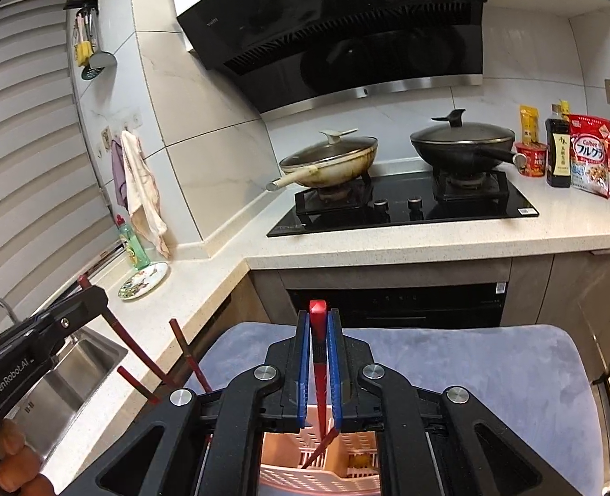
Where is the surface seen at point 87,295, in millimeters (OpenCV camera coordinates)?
(-131, 28, 123)

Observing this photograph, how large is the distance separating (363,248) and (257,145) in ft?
2.347

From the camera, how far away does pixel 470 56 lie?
0.606 metres

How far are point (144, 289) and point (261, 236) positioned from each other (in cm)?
40.7

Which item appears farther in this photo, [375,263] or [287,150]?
[287,150]

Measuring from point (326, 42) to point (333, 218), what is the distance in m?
0.594

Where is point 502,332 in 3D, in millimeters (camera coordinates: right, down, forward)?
(326, 140, 351)

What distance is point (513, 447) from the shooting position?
0.037 m

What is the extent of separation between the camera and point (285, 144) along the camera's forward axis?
114.8 centimetres

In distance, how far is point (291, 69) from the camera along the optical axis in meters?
0.822

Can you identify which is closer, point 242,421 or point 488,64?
point 242,421

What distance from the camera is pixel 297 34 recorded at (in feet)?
2.125

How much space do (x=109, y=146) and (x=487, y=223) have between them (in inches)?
46.10

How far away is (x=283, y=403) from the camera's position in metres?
0.068

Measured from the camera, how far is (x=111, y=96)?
0.617 meters

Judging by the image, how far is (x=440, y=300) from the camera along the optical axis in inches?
23.81
